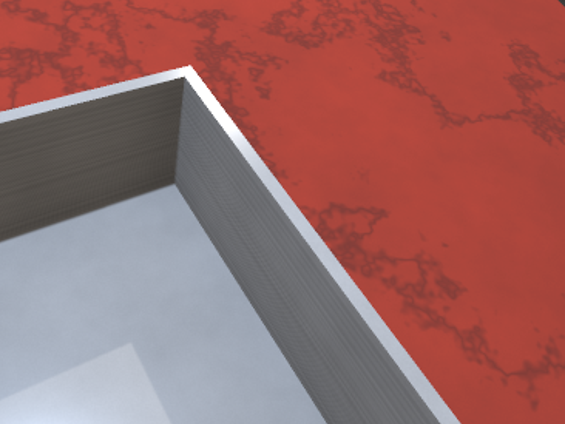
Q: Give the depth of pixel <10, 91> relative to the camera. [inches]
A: 13 in
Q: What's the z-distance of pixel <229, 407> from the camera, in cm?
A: 25 cm
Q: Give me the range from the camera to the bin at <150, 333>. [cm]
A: 26 cm
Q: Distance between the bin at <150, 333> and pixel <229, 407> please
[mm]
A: 50 mm
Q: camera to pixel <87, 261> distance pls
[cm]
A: 28 cm
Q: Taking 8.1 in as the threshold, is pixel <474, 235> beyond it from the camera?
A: yes
